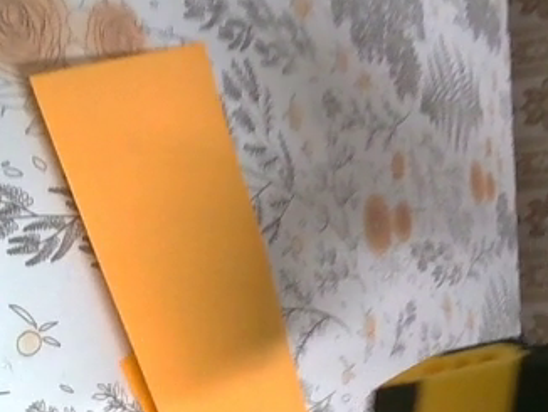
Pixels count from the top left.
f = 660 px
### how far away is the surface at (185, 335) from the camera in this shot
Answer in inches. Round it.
approximately 10 inches

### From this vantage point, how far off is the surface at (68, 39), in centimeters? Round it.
approximately 24 centimeters

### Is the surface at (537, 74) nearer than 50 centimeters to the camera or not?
no

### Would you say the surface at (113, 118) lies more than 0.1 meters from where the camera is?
yes

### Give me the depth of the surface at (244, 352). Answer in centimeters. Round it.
approximately 29 centimeters

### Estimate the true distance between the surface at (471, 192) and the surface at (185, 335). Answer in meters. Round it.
approximately 0.39 meters

